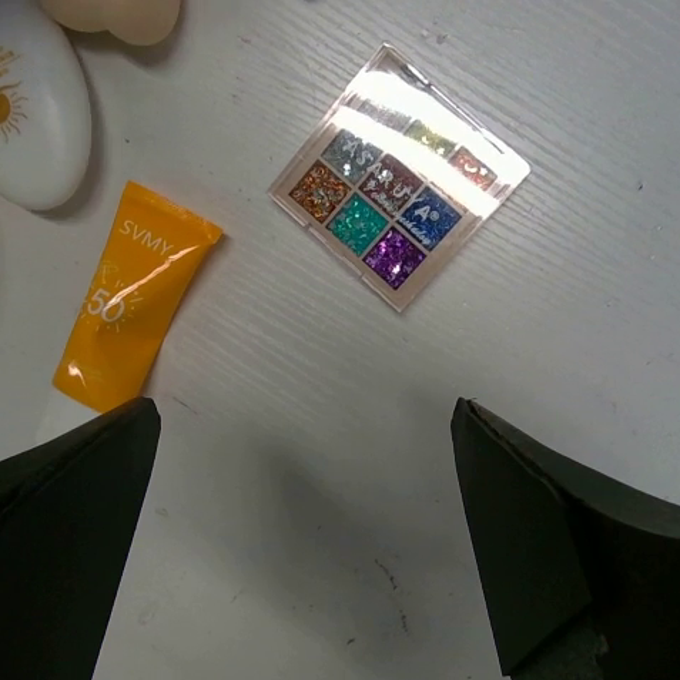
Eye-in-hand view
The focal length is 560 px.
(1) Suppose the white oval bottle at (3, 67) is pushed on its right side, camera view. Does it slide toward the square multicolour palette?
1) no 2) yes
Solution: 1
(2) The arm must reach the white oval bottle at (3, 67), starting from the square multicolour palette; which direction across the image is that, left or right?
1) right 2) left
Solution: 2
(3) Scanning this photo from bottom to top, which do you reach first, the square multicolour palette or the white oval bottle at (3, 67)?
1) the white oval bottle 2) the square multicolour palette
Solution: 2
